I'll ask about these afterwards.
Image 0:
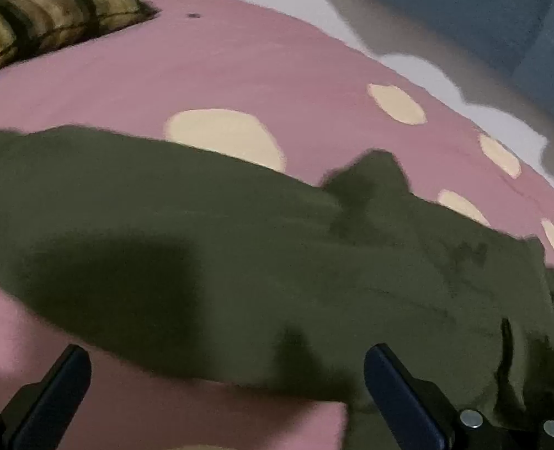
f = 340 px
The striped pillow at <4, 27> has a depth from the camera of 9.8 inches.
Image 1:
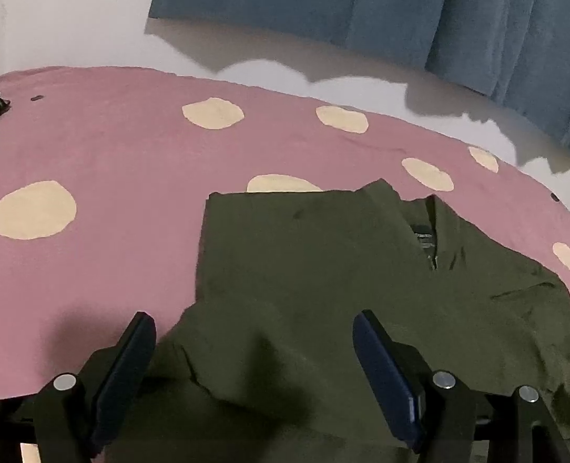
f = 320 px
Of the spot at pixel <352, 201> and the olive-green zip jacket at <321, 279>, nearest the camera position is the olive-green zip jacket at <321, 279>.
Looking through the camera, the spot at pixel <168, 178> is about 13.9 inches away.
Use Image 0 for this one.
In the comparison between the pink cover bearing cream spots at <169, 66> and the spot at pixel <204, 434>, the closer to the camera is the spot at pixel <204, 434>.
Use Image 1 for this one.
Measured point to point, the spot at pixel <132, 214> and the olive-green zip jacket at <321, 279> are 7.5 inches apart.
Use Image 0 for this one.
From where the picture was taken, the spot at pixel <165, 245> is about 6.9 inches away.
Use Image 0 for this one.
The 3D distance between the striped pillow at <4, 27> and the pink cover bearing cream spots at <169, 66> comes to 8.5 inches.
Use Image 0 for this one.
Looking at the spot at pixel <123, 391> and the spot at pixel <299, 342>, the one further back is the spot at pixel <299, 342>.
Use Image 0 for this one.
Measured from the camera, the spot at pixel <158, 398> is 5.2 inches away.
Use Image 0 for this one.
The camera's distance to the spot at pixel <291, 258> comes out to 7.8 inches.
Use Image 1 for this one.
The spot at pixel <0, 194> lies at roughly 10.2 inches from the camera.
